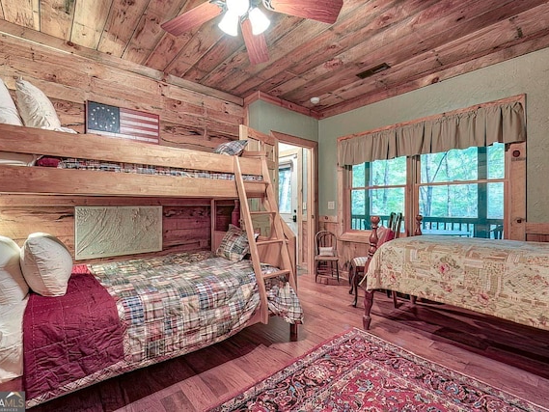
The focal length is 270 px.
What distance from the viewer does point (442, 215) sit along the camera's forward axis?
3.22 m

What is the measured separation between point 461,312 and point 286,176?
3.37 meters

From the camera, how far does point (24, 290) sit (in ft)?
5.13

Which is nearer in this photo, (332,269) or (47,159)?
(47,159)

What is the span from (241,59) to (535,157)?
3.04 metres

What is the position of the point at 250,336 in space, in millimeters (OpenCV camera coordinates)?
(-207, 1121, 2308)

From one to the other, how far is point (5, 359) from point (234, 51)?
9.12ft

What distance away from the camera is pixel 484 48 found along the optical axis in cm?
266

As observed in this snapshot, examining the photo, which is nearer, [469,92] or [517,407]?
[517,407]

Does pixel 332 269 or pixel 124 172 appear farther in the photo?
pixel 332 269

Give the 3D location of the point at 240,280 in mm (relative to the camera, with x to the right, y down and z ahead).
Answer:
(-256, 564, 2035)

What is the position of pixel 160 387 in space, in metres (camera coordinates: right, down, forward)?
(-0.71, 1.13, 1.67)

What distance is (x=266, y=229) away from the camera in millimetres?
3761

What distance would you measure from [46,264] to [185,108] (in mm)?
2350

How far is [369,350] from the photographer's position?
2.01 meters

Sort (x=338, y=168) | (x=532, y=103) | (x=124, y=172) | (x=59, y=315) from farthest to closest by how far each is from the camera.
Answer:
(x=338, y=168) > (x=532, y=103) > (x=124, y=172) > (x=59, y=315)

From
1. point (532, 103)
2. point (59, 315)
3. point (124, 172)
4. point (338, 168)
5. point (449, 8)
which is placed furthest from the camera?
point (338, 168)

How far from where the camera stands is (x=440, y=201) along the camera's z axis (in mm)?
3252

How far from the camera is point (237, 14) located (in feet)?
5.79

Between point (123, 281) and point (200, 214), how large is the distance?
1.50 meters

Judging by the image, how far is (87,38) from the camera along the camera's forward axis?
2.51 metres

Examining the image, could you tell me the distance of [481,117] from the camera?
282 cm

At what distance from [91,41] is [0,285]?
2304 mm
